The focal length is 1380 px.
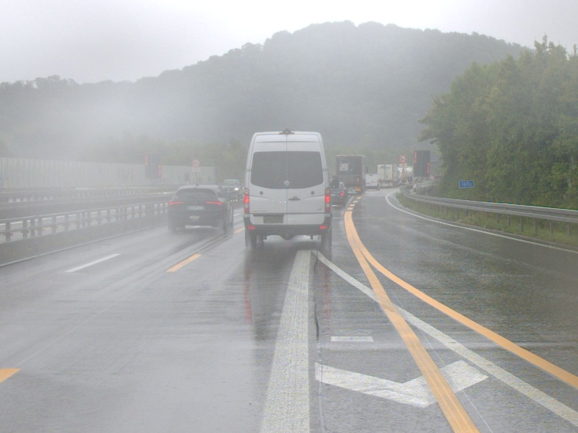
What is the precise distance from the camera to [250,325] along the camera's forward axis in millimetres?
29834

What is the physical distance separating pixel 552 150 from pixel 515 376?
4485cm

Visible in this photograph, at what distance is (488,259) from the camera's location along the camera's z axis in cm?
5125

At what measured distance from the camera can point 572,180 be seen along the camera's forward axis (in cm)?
5099

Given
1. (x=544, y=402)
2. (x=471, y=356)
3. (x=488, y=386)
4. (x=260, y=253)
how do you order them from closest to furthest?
(x=544, y=402)
(x=488, y=386)
(x=471, y=356)
(x=260, y=253)

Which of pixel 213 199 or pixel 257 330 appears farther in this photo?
pixel 213 199

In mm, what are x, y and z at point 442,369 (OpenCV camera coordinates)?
(1256, 1244, 11241)

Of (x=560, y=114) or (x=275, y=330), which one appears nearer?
(x=275, y=330)

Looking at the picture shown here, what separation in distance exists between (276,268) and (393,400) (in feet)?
66.3

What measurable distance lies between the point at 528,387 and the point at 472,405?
1040 mm

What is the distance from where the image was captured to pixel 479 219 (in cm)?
5005

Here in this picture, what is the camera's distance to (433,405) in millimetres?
9526

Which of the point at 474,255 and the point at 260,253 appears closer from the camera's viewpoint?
the point at 260,253

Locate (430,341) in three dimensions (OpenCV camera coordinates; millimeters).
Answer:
(1327, 1169, 12898)

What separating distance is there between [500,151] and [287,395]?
61868 mm

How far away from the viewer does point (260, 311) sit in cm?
3003

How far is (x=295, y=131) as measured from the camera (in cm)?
3005

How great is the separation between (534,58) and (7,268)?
38873 millimetres

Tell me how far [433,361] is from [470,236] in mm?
39692

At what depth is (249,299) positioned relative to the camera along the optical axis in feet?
98.7

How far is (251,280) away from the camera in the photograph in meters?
30.2

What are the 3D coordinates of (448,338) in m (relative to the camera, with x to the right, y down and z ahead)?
(1.56, 1.18, 13.43)

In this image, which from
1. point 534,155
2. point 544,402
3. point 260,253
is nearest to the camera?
point 544,402
